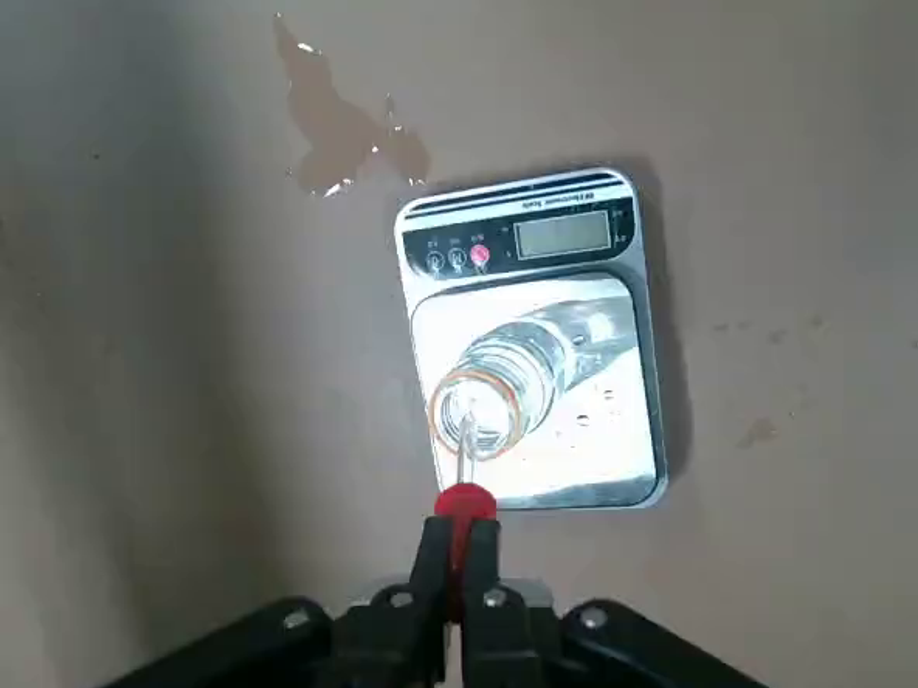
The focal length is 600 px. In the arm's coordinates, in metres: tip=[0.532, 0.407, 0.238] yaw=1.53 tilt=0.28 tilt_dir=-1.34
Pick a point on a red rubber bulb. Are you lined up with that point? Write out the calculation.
Red rubber bulb: at (467, 502)
Spot straight below the gripper: (579, 367)
Offset right in the picture ≈ -0.002 m
Offset up in the picture ≈ 0.009 m (measured parallel to the ground, though from here the point appears below the landing spot)
Picture right, in the arm's axes = (cos(yaw), sin(yaw)) = (cos(1.53), sin(1.53)) = (0.041, 0.999)
Picture up, in the arm's axes = (-sin(yaw), cos(yaw)) = (-0.999, 0.041)
Move = offset right * picture right + offset up * picture up = -0.002 * (0.041, 0.999) + 0.009 * (-0.999, 0.041) = (-0.009, -0.002) m
New position = tip + move = (0.532, 0.407) + (-0.009, -0.002) = (0.523, 0.405) m
Length of the move = sqrt((-0.009)^2 + (-0.002)^2) = 0.009 m
Lined up (within 0.02 m)? 0.009 < 0.02, so yes
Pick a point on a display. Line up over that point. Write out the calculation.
Display: at (562, 237)
Spot straight below the gripper: (579, 367)
Offset right in the picture ≈ -0.013 m
Offset up in the picture ≈ 0.074 m
Picture right, in the arm's axes = (cos(yaw), sin(yaw)) = (cos(1.53), sin(1.53)) = (0.041, 0.999)
Picture up, in the arm's axes = (-sin(yaw), cos(yaw)) = (-0.999, 0.041)
Move = offset right * picture right + offset up * picture up = -0.013 * (0.041, 0.999) + 0.074 * (-0.999, 0.041) = (-0.074, -0.010) m
New position = tip + move = (0.532, 0.407) + (-0.074, -0.010) = (0.458, 0.397) m
Length of the move = sqrt((-0.074)^2 + (-0.010)^2) = 0.075 m
Already lined up (within 0.02 m)? 0.075 >= 0.02, so no
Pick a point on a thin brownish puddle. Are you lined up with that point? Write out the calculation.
Thin brownish puddle: at (343, 126)
Spot straight below the gripper: (579, 367)
Offset right in the picture ≈ -0.161 m
Offset up in the picture ≈ 0.145 m
Picture right, in the arm's axes = (cos(yaw), sin(yaw)) = (cos(1.53), sin(1.53)) = (0.041, 0.999)
Picture up, in the arm's axes = (-sin(yaw), cos(yaw)) = (-0.999, 0.041)
Move = offset right * picture right + offset up * picture up = -0.161 * (0.041, 0.999) + 0.145 * (-0.999, 0.041) = (-0.151, -0.155) m
New position = tip + move = (0.532, 0.407) + (-0.151, -0.155) = (0.381, 0.252) m
Length of the move = sqrt((-0.151)^2 + (-0.155)^2) = 0.216 m
Lined up (within 0.02 m)? 0.216 >= 0.02, so no
